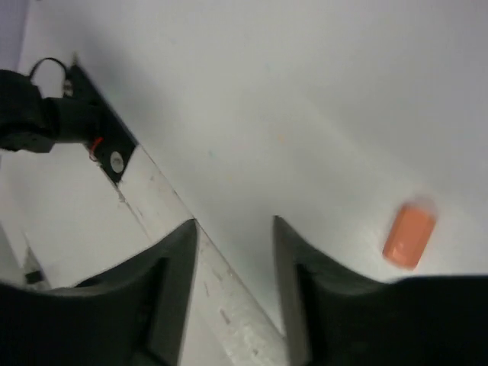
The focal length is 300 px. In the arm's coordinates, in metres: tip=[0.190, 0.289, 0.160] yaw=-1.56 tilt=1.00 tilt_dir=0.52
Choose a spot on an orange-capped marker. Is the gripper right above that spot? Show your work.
Orange-capped marker: at (414, 224)
Where the gripper would land: (332, 202)
Gap right in the image ~ 0.062 m
Gap up in the image ~ -0.010 m
Image right, in the arm's axes = (cos(yaw), sin(yaw)) = (cos(-1.56), sin(-1.56)) = (0.011, -1.000)
Image up, in the arm's axes = (-sin(yaw), cos(yaw)) = (1.000, 0.011)
Move = gap right * image right + gap up * image up = 0.062 * (0.011, -1.000) + (-0.010) * (1.000, 0.011) = (-0.009, -0.062) m
Target = tip + move = (0.190, 0.289) + (-0.009, -0.062) = (0.181, 0.227) m
Length of the move = sqrt((-0.009)**2 + (-0.062)**2) = 0.063 m
Lined up (within 0.02 m)? 0.063 >= 0.02, so no
